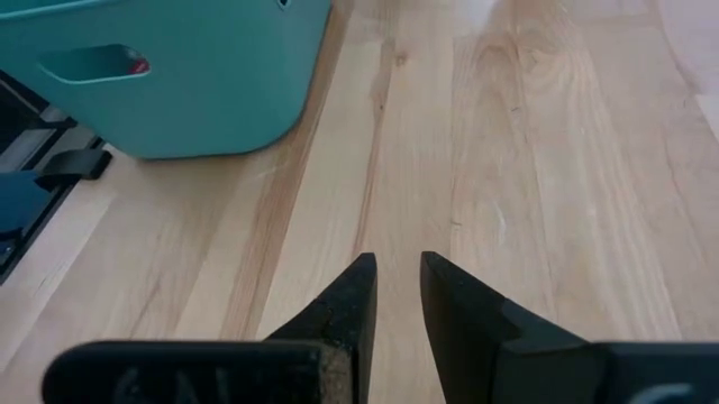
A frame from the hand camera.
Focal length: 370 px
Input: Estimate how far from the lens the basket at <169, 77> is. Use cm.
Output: 18.7 cm
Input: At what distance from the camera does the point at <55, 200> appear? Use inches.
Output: 10.5 in
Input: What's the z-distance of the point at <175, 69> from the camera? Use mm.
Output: 182 mm
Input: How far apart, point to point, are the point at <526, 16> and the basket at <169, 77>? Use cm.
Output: 26.3 cm
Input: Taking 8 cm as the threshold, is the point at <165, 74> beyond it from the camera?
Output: yes
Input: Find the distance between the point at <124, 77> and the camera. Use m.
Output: 0.188 m
